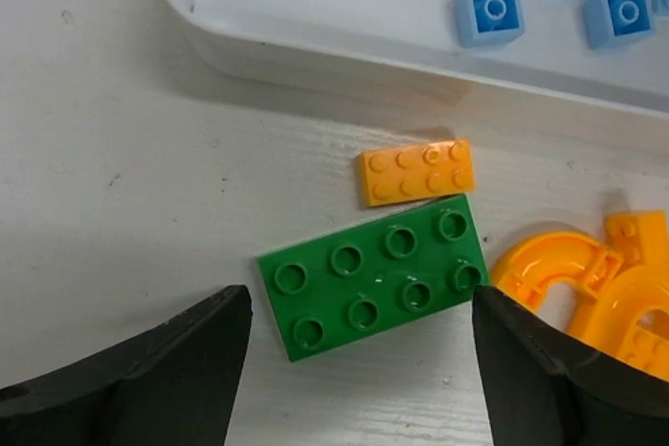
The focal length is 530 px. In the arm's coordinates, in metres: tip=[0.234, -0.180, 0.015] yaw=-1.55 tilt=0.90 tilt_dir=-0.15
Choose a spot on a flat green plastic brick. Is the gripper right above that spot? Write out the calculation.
Flat green plastic brick: at (371, 278)
Where the gripper would land: (366, 292)
Offset right in the picture ~ 0.001 m
Offset up in the picture ~ 0.004 m
Picture right, in the arm's axes = (cos(yaw), sin(yaw)) = (cos(-1.55), sin(-1.55)) = (0.021, -1.000)
Picture up, in the arm's axes = (-sin(yaw), cos(yaw)) = (1.000, 0.021)
Move = offset right * picture right + offset up * picture up = 0.001 * (0.021, -1.000) + 0.004 * (1.000, 0.021) = (0.004, -0.001) m
Target = tip + move = (0.234, -0.180) + (0.004, -0.001) = (0.238, -0.181) m
Length of the move = sqrt(0.004**2 + (-0.001)**2) = 0.004 m
Lined up (within 0.02 m)? 0.004 < 0.02, so yes
